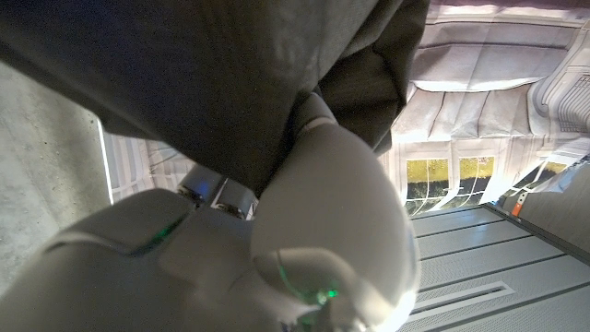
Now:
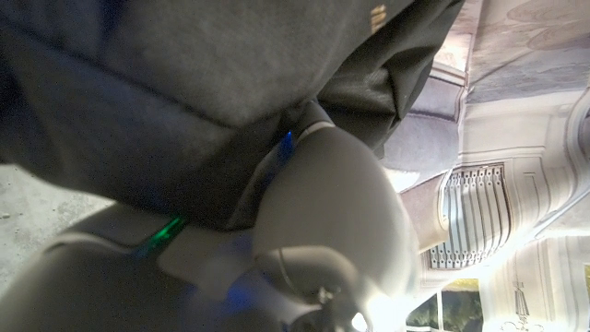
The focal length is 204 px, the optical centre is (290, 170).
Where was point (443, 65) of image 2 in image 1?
out of view
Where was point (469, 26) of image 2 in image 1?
out of view
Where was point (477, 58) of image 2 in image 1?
out of view
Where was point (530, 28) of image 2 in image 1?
out of view
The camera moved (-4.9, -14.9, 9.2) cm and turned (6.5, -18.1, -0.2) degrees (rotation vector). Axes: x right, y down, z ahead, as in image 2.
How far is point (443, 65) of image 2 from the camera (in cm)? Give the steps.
Match in image 1: out of view, so can't triangulate
Depth by eye ≈ 32.1 cm
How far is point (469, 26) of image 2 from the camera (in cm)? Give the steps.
Match in image 1: out of view, so can't triangulate
Depth by eye ≈ 31.5 cm
